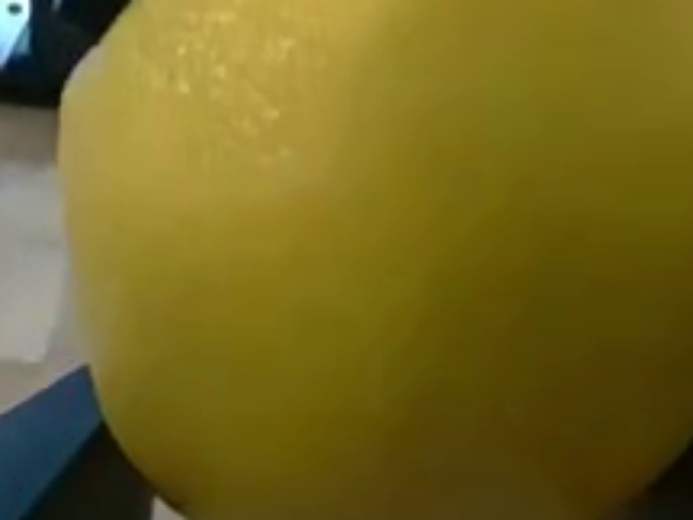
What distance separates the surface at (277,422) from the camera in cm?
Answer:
7.0
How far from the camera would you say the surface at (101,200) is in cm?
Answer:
7.3
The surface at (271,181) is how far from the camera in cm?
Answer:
6.5
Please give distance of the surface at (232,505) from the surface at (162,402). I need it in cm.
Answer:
0.9
